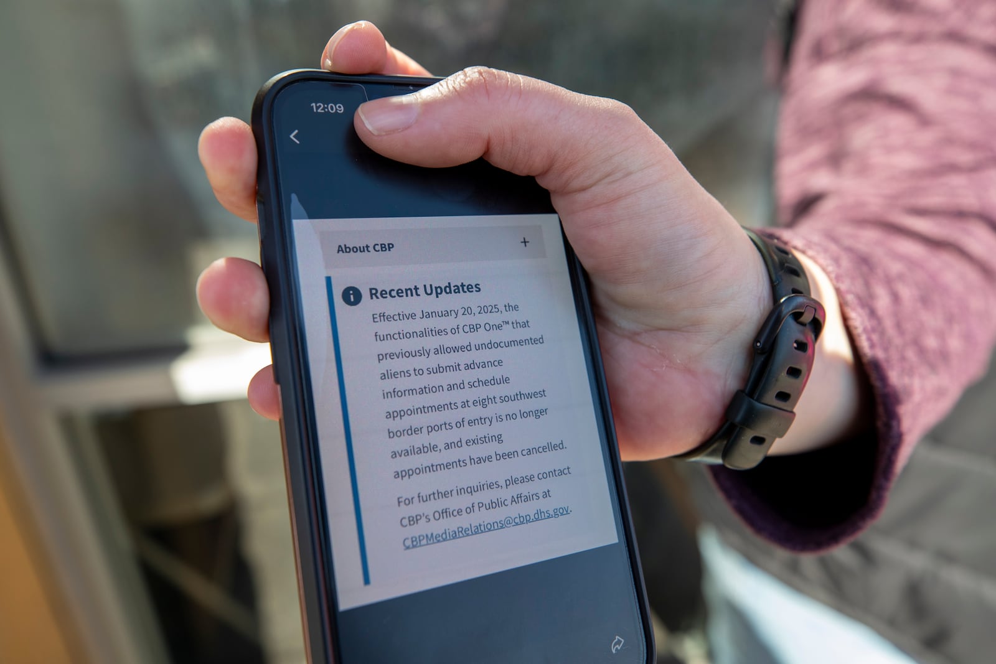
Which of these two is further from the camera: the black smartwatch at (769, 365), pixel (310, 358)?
The black smartwatch at (769, 365)

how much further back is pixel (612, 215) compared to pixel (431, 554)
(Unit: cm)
2.2 cm

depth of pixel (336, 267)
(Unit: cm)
15.3 cm

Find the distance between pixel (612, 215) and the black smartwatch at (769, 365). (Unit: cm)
5.5 cm

